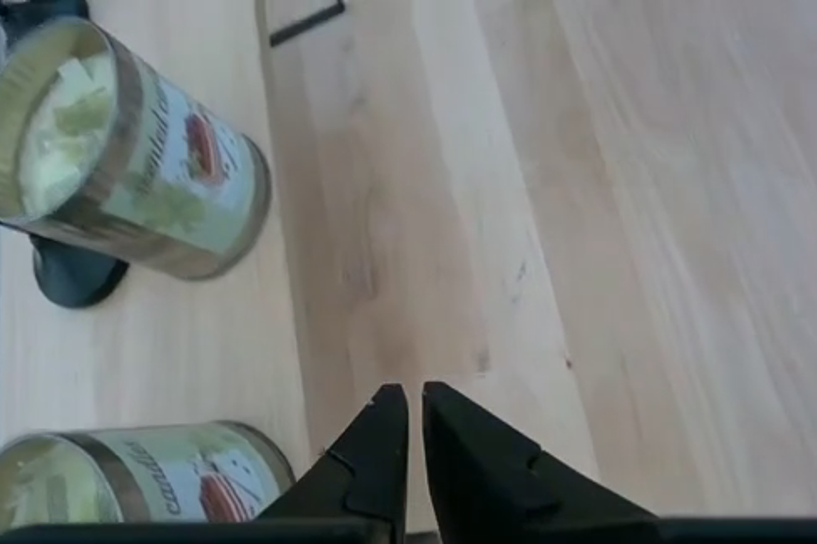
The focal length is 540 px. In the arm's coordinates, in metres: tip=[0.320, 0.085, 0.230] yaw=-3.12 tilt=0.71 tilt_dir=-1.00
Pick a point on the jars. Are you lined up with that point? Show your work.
Jars: pixel (126, 153)
Going straight down, the gripper lands at: (539, 426)
Error right in the image ≈ -0.094 m
Error up in the image ≈ 0.081 m
Image right, in the arm's axes = (cos(yaw), sin(yaw)) = (cos(-3.12), sin(-3.12)) = (-1.000, -0.022)
Image up, in the arm's axes = (-sin(yaw), cos(yaw)) = (0.022, -1.000)
Move = error right × image right + error up × image up = -0.094 × (-1.000, -0.022) + 0.081 × (0.022, -1.000) = (0.096, -0.079) m
New position = tip + move = (0.320, 0.085) + (0.096, -0.079) = (0.416, 0.006) m
Length of the move = √(0.096² + (-0.079)²) = 0.124 m
Lined up (within 0.02 m)? 0.124 ≥ 0.02, so no
